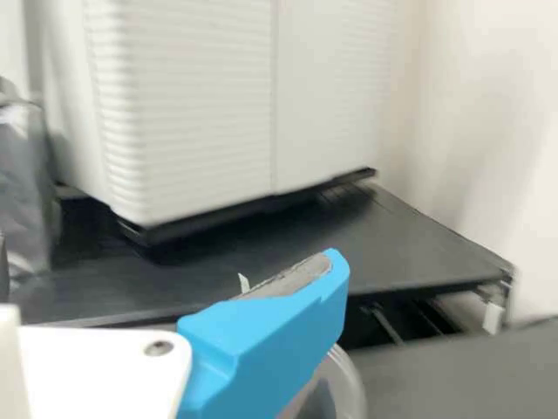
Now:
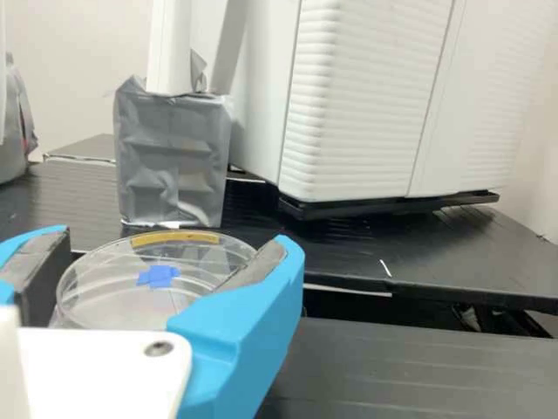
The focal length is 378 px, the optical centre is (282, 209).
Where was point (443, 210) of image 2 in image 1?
[324, 195]
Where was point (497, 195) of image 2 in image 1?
[375, 171]
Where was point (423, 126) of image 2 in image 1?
[273, 115]
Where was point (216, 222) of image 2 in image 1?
[43, 265]
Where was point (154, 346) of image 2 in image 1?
on the gripper
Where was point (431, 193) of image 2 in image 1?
[299, 184]
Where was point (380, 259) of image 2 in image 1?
[240, 274]
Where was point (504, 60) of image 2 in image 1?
[350, 34]
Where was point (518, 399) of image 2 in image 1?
out of view
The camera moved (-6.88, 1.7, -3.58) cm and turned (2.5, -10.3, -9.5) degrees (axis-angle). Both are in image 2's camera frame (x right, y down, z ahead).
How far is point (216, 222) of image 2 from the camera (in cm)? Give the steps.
Match in image 1: (43, 265)
Lens distortion: small
Without the rotation = (43, 265) rotated by (-2.5, 10.3, 9.5) degrees = (122, 245)
Parallax in x = 122 - 216 = -94 px
Pixels from centre = 122 - 282 = -160 px
Depth = (focal length · move right - pixels from centre · move ahead) / parallax = (378 · (-6.88) - (-160) · (-3.58)) / (-94) = (-2600.64 - 572.8) / (-94) = -3173.44 / (-94) = 33.8 cm
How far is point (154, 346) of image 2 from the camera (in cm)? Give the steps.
Match in image 1: it moves with the camera, so can't triangulate
Depth by eye ≈ 6.9 cm
